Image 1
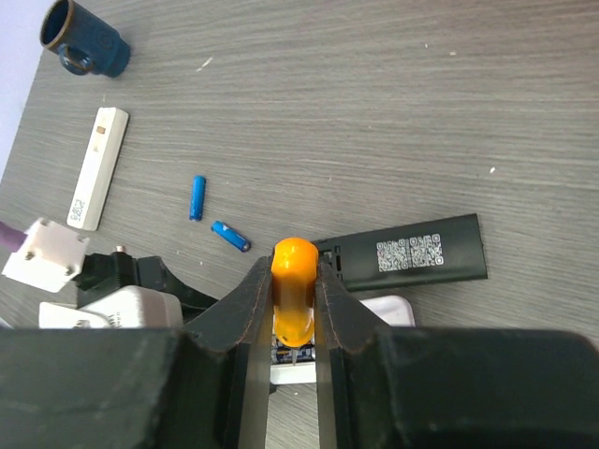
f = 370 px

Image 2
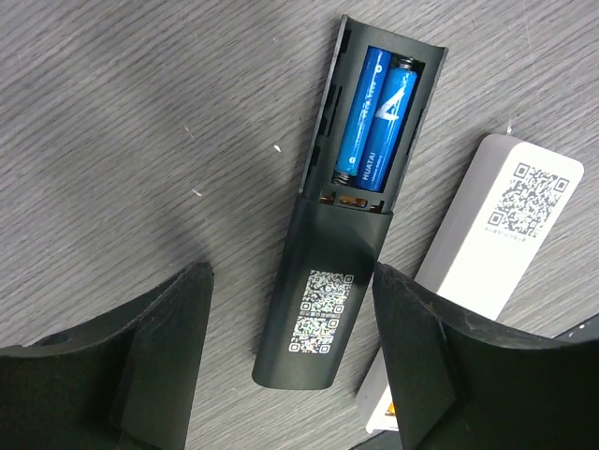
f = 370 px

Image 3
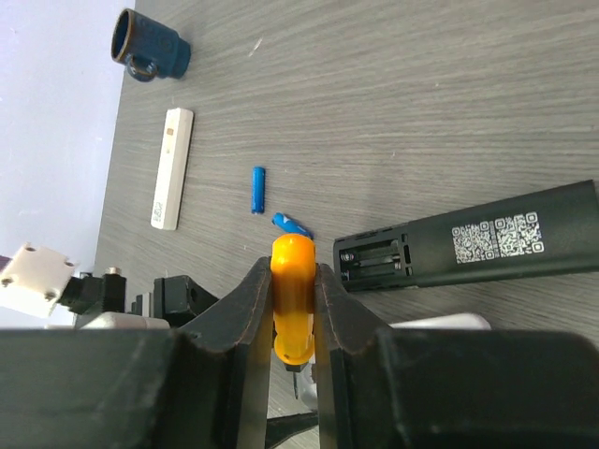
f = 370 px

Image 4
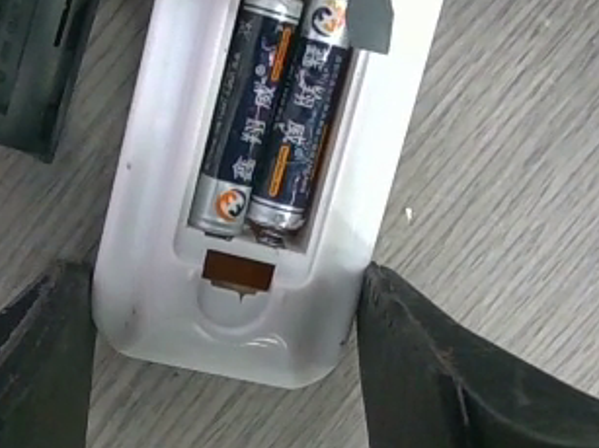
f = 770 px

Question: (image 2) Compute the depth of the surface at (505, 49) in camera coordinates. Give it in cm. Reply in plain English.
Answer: That's 13.6cm.

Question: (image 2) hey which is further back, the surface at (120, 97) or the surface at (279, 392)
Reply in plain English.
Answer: The surface at (279, 392) is further away.

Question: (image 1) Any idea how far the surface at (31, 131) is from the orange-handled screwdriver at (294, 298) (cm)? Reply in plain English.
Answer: Roughly 64.7cm.

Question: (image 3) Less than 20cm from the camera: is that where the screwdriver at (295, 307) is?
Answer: Yes.

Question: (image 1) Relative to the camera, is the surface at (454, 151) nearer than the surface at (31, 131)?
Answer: Yes.

